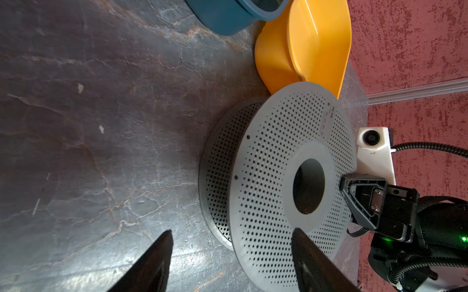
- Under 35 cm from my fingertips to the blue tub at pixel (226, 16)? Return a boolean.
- true
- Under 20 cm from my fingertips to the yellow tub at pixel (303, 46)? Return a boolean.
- false
